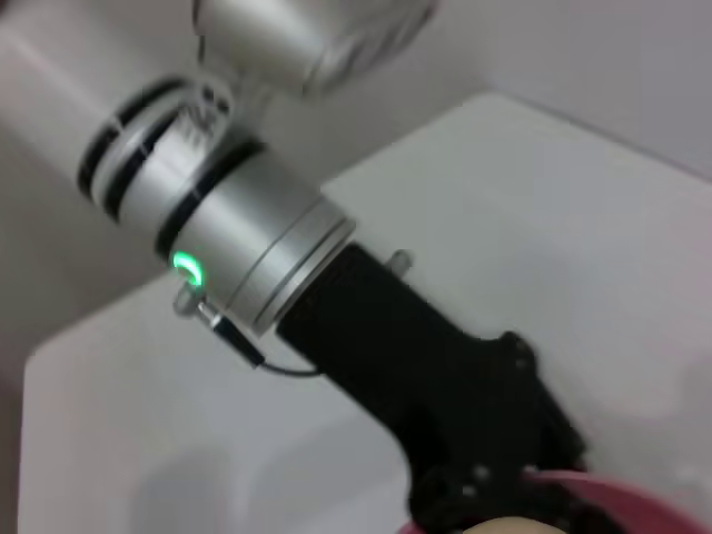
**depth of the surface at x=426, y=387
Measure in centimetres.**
27.8 cm

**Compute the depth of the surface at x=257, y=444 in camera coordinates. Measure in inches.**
19.7 in

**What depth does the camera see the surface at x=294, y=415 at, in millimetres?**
508 mm

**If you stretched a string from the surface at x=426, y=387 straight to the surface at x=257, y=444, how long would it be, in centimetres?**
25.8 cm

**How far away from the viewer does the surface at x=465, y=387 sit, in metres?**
0.277 m

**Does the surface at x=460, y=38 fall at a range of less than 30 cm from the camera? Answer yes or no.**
no

